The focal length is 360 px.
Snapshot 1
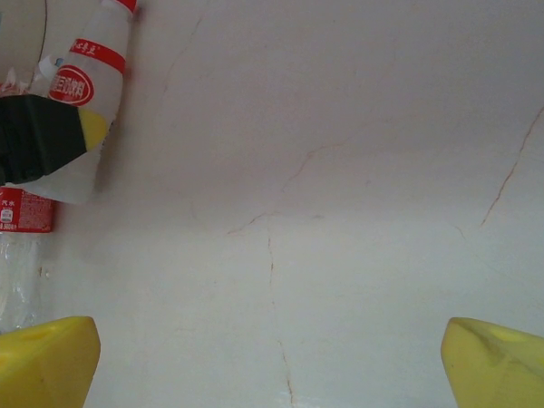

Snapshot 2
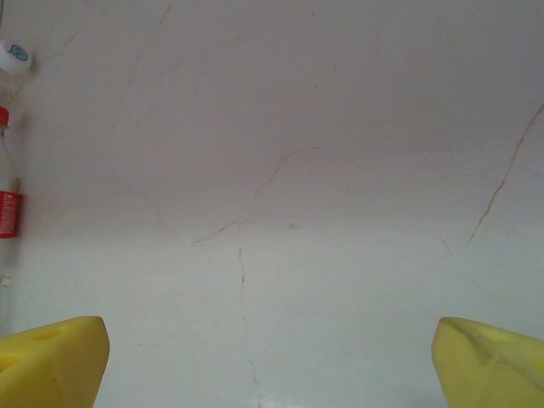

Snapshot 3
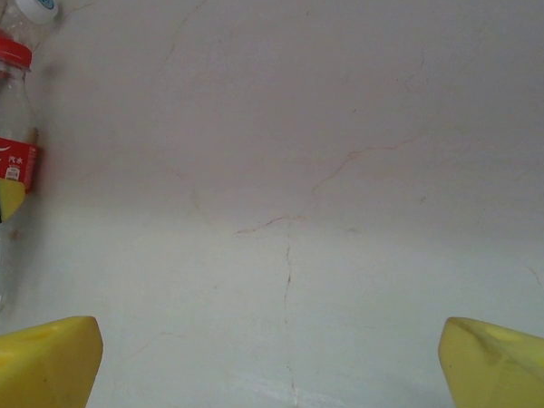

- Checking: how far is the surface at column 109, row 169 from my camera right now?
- Roughly 28.2 cm from the viewpoint.
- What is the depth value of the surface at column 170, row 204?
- Maybe 24.6 cm.
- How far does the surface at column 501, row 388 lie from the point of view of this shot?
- Roughly 7.1 cm from the viewpoint.
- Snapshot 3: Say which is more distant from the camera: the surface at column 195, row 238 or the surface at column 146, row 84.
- The surface at column 146, row 84, by depth.
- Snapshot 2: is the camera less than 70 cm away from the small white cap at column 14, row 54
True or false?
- true
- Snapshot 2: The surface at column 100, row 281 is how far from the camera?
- It's roughly 28.0 cm from the lens.
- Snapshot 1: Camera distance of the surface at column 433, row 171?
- Estimated at 18.4 cm.
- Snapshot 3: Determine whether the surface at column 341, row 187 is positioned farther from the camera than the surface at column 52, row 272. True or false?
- false
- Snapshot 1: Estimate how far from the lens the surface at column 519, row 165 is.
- I'd say 16.4 cm.
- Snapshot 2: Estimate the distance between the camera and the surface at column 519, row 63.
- Looks like 15.3 cm.
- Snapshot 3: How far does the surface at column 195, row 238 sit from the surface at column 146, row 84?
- I'd say 12.8 cm.
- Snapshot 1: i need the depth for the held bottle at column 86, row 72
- It's 30.6 cm away.
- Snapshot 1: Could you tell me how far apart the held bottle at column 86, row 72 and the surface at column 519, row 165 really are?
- Straight line: 32.4 cm.
